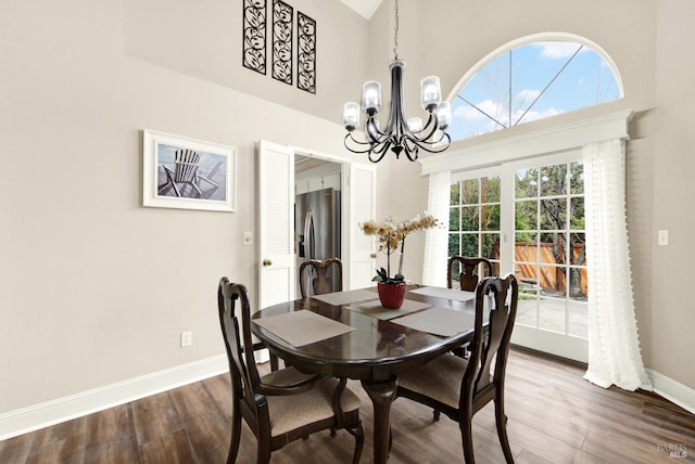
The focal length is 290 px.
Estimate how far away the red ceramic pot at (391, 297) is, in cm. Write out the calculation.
Opposite edges: (377, 292), (405, 292)
Real span ≈ 17.1 cm
Span in the image = 405 - 377 = 28 px
Distance = focal length * real span / span in the image = 290 * 17.1 / 28 = 177.1 cm
